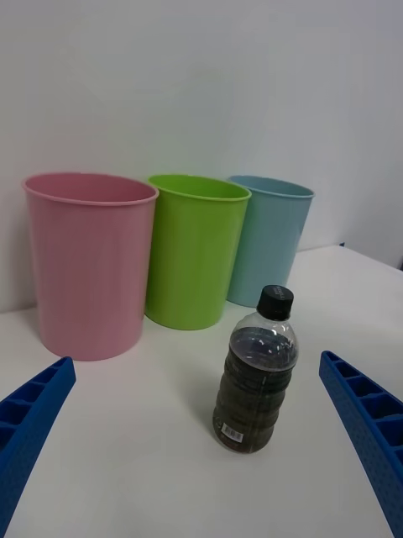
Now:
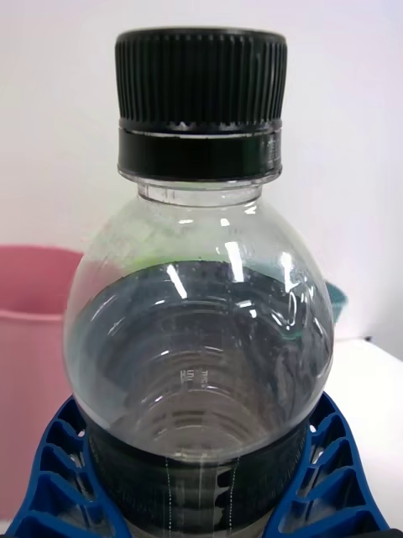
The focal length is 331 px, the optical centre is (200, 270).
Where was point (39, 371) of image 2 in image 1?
[108, 246]
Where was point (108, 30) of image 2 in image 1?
out of view
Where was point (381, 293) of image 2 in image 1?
[350, 201]
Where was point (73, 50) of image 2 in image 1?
[82, 4]
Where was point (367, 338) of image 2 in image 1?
[341, 244]
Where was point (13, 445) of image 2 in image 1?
[95, 304]
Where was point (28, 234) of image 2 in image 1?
[66, 164]
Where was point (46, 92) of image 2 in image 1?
[66, 43]
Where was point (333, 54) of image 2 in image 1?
out of view
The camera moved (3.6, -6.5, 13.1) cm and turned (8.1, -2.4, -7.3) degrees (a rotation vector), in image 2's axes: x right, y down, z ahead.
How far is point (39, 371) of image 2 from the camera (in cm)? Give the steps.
In image 1: (108, 246)
Lens distortion: small
Without the rotation = (108, 246) rotated by (-8.1, 2.4, 7.3) degrees = (124, 282)
Disparity in y = 282 - 371 = -89 px
Pixels from centre = 282 - 270 = 12 px
Depth = (focal length × move down - pixels from centre × move ahead) / disparity = (331 × (-6.5) - 12 × 13.1) / (-89) = (-2151.5 - 157.2) / (-89) = -2308.7 / (-89) = 25.9 cm
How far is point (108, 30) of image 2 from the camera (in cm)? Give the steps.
In image 1: out of view, so can't triangulate
Depth ≈ 33.3 cm
